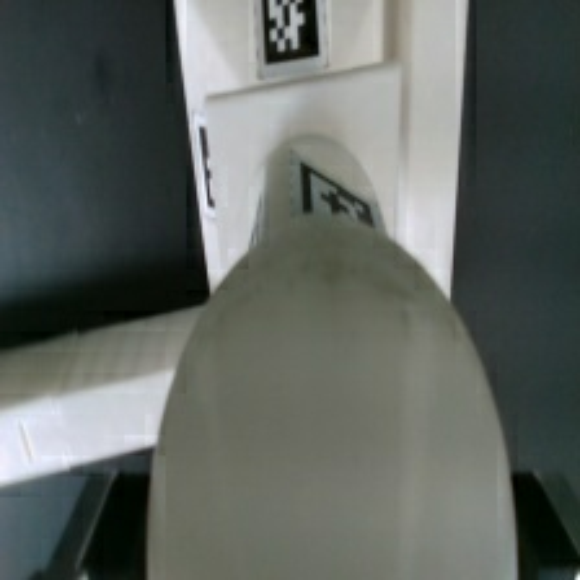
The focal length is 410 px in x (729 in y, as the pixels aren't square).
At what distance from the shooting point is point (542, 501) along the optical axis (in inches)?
3.37

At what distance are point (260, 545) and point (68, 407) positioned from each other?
145 millimetres

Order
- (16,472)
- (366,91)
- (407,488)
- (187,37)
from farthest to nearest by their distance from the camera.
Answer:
(16,472)
(187,37)
(366,91)
(407,488)

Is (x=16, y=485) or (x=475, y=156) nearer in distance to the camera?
(x=475, y=156)

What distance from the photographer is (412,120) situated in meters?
0.157

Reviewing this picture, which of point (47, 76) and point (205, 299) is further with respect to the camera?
point (205, 299)

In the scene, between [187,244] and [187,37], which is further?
[187,244]

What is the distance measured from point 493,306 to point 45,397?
21.7cm

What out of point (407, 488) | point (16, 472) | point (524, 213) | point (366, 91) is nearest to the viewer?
point (407, 488)

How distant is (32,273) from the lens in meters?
0.189

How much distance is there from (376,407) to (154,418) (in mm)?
138

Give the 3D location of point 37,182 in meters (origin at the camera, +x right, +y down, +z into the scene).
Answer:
(-0.112, -0.025, 0.179)

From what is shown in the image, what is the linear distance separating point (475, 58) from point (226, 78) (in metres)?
0.111

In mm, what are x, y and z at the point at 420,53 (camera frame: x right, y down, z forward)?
(46, -48, 151)

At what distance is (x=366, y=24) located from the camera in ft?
0.522

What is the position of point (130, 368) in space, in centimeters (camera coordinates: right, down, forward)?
(-7.2, 2.1, 18.2)

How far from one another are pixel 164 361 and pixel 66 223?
0.057 m

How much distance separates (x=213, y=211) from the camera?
0.585 ft

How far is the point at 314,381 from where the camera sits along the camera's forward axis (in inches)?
2.57

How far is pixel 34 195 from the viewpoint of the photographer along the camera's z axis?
18.0 cm

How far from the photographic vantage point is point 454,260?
0.684ft

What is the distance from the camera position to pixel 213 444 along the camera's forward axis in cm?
6.4
